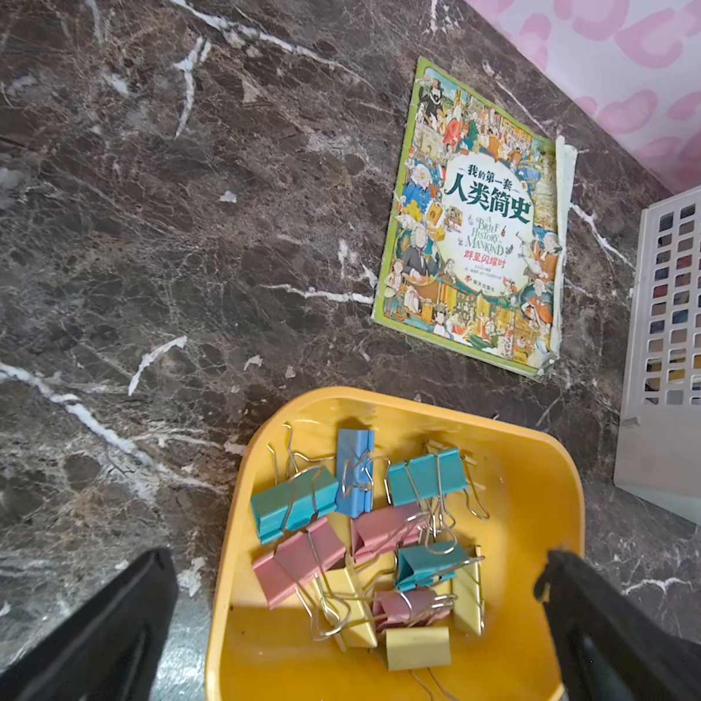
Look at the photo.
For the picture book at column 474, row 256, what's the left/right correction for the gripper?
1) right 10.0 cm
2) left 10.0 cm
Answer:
1) right 10.0 cm
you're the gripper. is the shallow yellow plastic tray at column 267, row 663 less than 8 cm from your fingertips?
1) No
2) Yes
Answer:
1) No
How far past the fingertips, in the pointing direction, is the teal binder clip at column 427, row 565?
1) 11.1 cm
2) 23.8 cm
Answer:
1) 11.1 cm
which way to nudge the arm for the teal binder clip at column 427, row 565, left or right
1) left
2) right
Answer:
2) right
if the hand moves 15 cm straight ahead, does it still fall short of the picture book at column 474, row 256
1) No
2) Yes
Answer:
2) Yes
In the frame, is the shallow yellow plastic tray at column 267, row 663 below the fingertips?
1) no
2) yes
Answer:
2) yes
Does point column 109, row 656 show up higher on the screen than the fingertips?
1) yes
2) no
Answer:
2) no
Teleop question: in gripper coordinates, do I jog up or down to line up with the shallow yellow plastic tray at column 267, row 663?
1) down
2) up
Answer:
1) down
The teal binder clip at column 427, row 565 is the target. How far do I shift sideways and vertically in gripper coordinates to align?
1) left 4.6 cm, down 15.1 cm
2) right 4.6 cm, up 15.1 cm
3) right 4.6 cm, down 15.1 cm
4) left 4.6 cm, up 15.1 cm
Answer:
3) right 4.6 cm, down 15.1 cm
